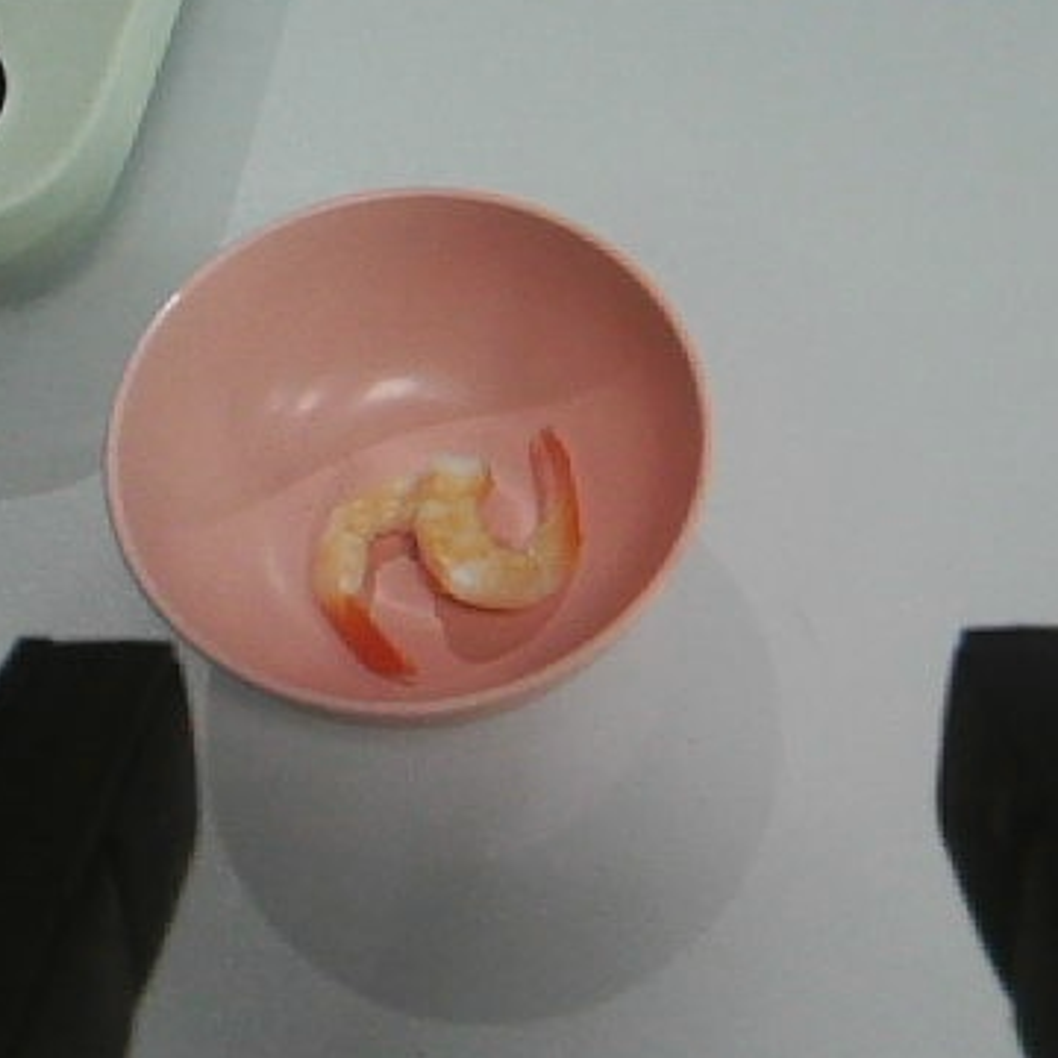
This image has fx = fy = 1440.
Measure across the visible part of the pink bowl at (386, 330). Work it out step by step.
Real span ≈ 13.2 cm
Opposite edges: (107, 455), (706, 455)
Span in pixels = 706 − 107 = 599 px
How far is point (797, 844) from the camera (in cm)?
33.3
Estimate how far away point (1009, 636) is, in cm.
10.6
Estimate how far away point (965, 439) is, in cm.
39.1
